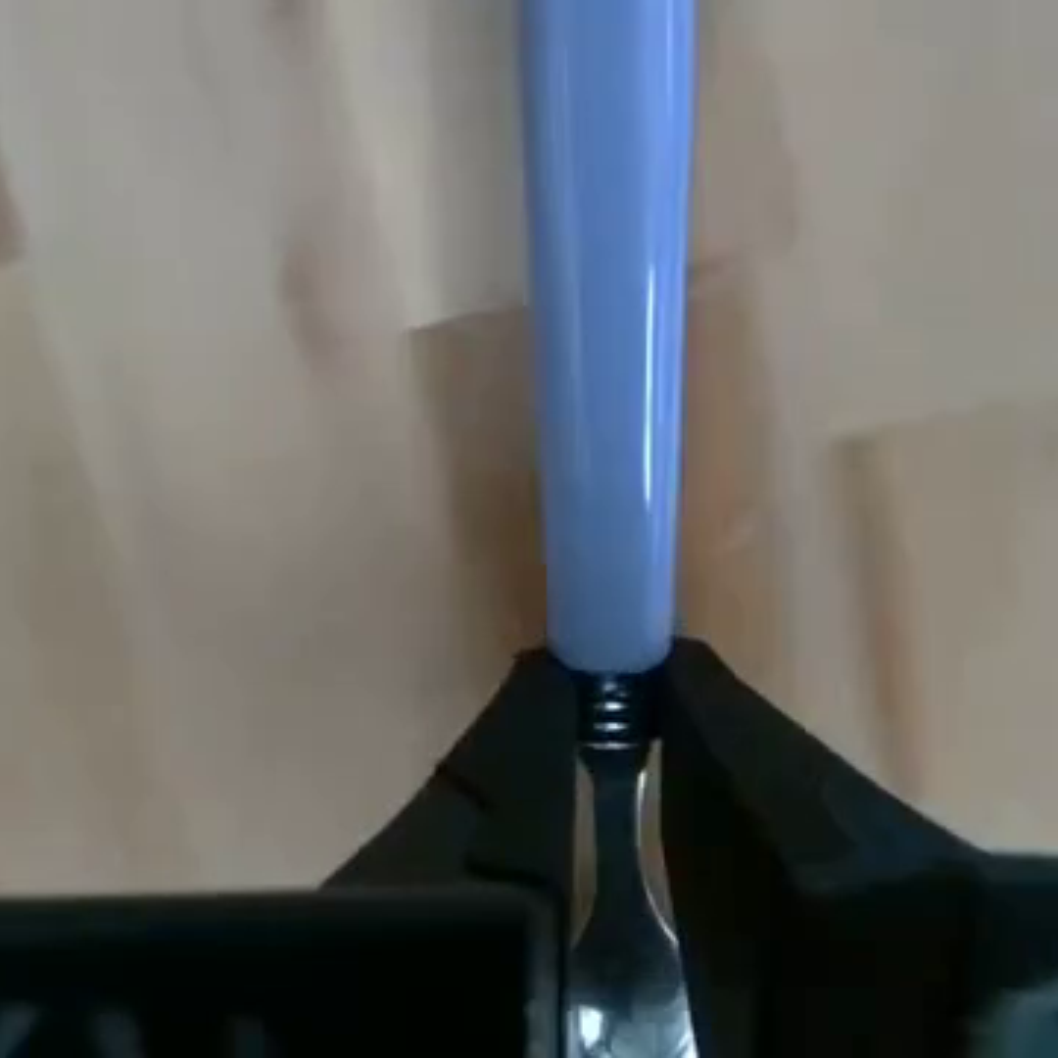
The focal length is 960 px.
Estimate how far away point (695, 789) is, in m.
0.077
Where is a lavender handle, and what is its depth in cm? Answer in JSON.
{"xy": [606, 45], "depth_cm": 7.5}
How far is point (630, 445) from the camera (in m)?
0.084
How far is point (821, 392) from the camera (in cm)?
9.4
